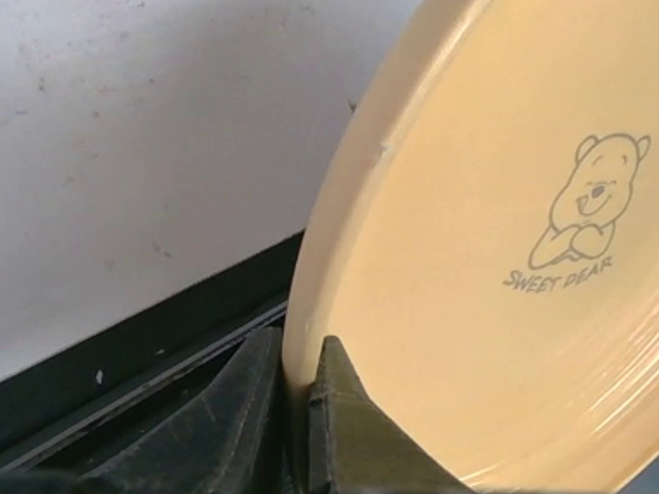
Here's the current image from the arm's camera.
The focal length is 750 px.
### Estimate how far from the lens pixel (190, 265) is. (Unit: cm)
24.4 centimetres

### From this vantage point, how far off is pixel (482, 67) in cm?
14.1 centimetres

### Give me the range from the camera to pixel (578, 92). (Unit: cm)
16.2 centimetres

### From the camera, how far is pixel (123, 73) in cm?
21.6 centimetres

### Could you check which is nearer to the camera, pixel (331, 54) or pixel (67, 69)?
pixel (67, 69)

